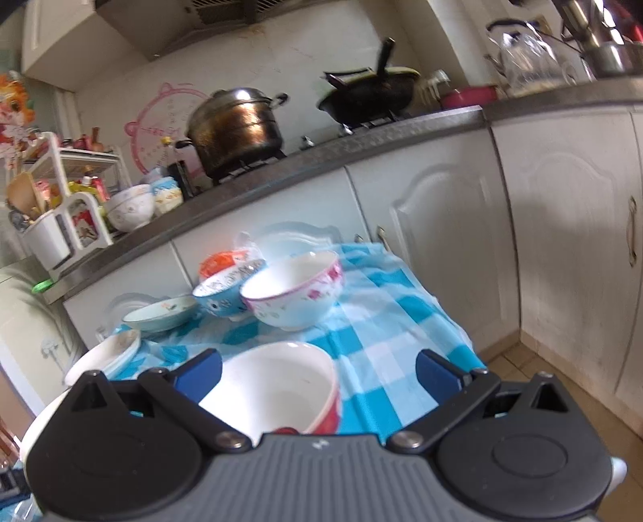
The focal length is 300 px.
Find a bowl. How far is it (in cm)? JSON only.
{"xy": [291, 296], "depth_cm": 28.4}
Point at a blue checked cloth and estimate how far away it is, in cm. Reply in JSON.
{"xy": [385, 318], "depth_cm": 28.0}
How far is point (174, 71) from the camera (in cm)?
82.2
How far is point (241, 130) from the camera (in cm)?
63.8
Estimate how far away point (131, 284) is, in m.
0.552
